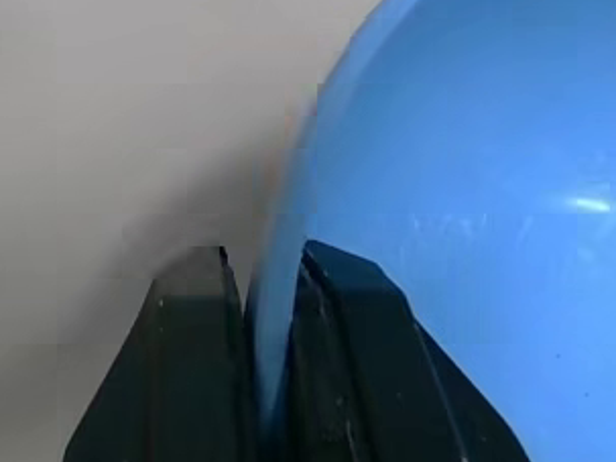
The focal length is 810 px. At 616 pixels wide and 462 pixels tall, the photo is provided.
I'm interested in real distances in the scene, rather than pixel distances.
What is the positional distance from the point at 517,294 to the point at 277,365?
7.5cm

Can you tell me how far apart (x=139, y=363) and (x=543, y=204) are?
91mm

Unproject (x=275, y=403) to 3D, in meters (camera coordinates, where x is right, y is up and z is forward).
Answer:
(-0.003, -0.015, 0.072)

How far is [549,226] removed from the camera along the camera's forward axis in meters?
0.142

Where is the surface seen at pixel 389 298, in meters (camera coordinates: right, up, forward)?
(0.007, -0.006, 0.076)

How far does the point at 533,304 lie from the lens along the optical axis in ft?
0.458

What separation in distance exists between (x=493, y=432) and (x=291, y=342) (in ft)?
0.059

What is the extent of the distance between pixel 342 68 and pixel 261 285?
0.025 metres

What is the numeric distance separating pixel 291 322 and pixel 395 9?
0.115 ft

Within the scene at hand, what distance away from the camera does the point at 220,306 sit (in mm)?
73

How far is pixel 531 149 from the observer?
139mm

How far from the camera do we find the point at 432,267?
0.130 metres

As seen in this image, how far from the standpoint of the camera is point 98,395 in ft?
0.218

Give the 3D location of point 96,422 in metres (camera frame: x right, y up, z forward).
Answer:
(-0.017, -0.016, 0.064)

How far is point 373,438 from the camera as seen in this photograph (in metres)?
0.064

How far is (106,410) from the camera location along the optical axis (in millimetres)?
65

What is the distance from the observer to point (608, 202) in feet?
0.484
